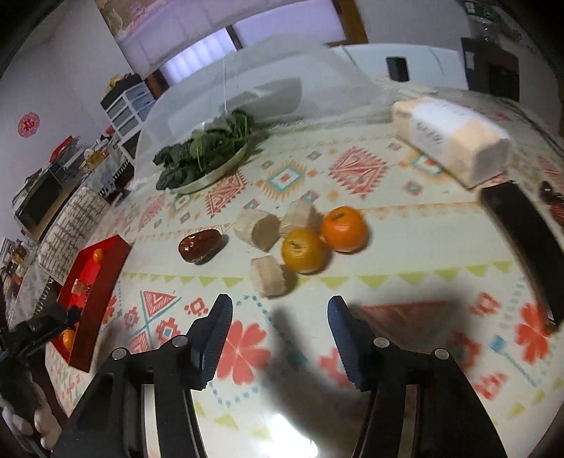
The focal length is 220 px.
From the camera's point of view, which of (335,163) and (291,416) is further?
(335,163)

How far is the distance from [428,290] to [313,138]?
0.897 feet

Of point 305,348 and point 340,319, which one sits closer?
point 340,319

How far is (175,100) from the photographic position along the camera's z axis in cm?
41.7

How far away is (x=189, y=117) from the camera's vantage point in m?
0.441

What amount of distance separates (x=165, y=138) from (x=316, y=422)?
617 mm

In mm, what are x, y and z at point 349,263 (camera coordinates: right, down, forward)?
(55, 16, 161)

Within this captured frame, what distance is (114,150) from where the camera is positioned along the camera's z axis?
3.888ft

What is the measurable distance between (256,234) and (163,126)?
49.0 centimetres

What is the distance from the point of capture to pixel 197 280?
20.6cm

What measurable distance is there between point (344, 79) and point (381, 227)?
0.890 ft

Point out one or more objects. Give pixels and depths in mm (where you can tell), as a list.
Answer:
- patterned chair (71, 225)
- red date (198, 244): 206 mm
- wrapped tissue pack (448, 140): 146 mm

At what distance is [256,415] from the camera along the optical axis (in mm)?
111

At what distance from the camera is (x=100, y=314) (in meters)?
0.227

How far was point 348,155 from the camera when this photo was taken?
0.250 metres

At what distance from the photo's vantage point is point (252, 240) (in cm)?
17.9

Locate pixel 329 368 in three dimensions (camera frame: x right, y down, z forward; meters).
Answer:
(0.032, 0.080, 0.119)

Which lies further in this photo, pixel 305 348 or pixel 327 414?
pixel 305 348
